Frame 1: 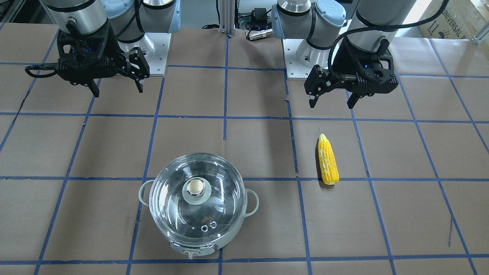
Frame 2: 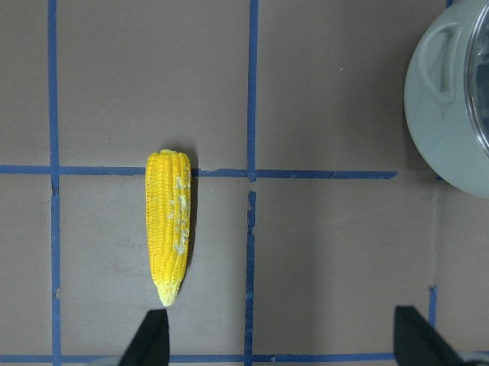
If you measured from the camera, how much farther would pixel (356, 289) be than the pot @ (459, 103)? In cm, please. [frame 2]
~12.9 cm
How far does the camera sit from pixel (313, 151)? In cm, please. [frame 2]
~46.2 cm
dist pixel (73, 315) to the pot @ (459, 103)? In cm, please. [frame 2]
~49.5 cm
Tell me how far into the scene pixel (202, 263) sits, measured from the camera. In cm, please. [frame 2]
~46.7 cm
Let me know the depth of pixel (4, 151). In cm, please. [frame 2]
~44.9 cm
